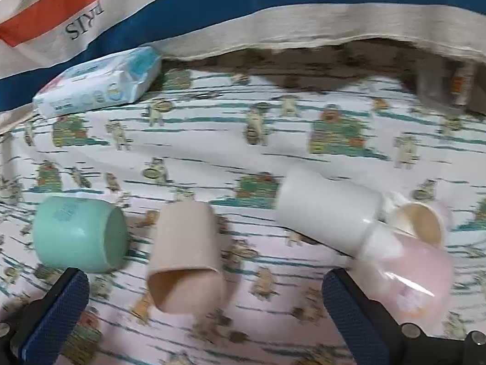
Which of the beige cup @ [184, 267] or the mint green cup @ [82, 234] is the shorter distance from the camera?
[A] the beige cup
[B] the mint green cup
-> A
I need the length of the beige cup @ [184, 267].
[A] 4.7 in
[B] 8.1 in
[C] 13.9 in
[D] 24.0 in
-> A
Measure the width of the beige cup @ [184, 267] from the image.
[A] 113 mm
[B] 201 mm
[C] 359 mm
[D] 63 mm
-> D
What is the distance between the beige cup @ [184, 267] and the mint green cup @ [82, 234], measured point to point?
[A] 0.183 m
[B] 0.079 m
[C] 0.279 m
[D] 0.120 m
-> D
